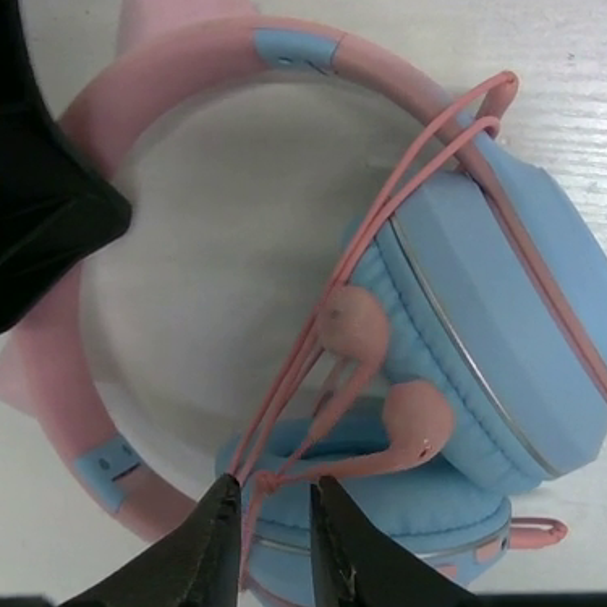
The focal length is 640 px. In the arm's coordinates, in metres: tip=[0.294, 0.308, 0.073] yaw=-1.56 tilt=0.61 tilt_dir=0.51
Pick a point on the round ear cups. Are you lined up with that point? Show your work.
Round ear cups: at (518, 301)
Going straight down, the gripper lands at: (301, 452)
Error right in the picture ≈ 0.051 m
Error up in the picture ≈ 0.044 m
Picture right, in the arm's axes = (cos(yaw), sin(yaw)) = (cos(-1.56), sin(-1.56)) = (0.011, -1.000)
Picture up, in the arm's axes = (-sin(yaw), cos(yaw)) = (1.000, 0.011)
Move = error right × picture right + error up × picture up = 0.051 × (0.011, -1.000) + 0.044 × (1.000, 0.011) = (0.045, -0.051) m
Goal = tip + move = (0.294, 0.308) + (0.045, -0.051) = (0.339, 0.257) m
Length of the move = √(0.045² + (-0.051)²) = 0.068 m
Lined up (within 0.02 m)? 0.068 ≥ 0.02, so no
